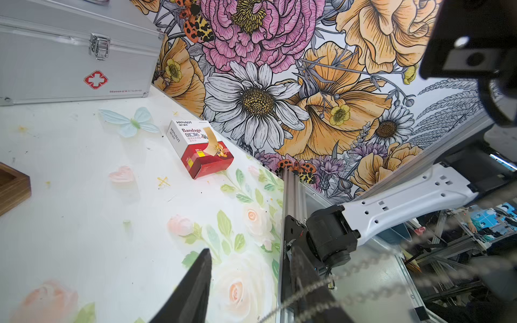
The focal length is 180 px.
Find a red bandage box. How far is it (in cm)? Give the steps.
Location: (200, 148)
Edges: (179, 157), (216, 133)
Apparent size = sqrt((216 - 179)^2 + (157 - 133)^2) = 44 px
True size: about 10.9 cm
Distance from the camera = focal length * true size / apparent size = 180 * 10.9 / 44 = 44.6 cm
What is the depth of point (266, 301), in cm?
31.5
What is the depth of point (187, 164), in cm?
40.4
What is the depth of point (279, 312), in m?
0.317
